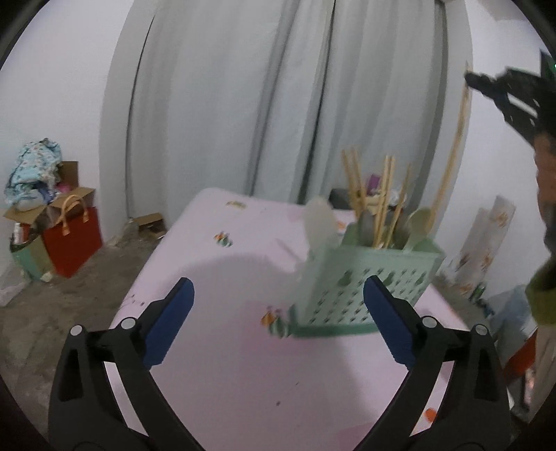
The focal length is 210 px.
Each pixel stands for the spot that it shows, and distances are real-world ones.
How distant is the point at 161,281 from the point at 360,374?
30.4 cm

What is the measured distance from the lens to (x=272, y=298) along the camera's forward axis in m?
0.305

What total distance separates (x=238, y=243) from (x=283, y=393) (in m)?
0.301

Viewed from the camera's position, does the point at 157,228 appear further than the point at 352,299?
Yes

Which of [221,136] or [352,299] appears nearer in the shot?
[352,299]

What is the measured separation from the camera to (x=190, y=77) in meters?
0.849

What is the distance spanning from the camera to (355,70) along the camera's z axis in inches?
39.34

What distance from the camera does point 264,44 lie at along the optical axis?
0.834 m

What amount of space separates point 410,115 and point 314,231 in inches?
61.01

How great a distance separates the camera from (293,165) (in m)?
1.079

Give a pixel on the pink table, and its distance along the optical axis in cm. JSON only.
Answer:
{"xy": [215, 347], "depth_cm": 20.8}

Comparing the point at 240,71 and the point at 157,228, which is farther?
the point at 157,228

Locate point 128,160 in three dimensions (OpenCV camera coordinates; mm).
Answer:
(-936, -372, 1039)

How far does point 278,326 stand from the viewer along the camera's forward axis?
257mm

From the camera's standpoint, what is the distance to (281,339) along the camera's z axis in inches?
9.39

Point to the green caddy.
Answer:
(361, 278)

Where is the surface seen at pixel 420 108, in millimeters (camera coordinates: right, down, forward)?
(1045, -834, 1167)

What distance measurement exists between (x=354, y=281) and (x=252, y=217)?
38.1 centimetres

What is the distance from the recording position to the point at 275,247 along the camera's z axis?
1.441 ft
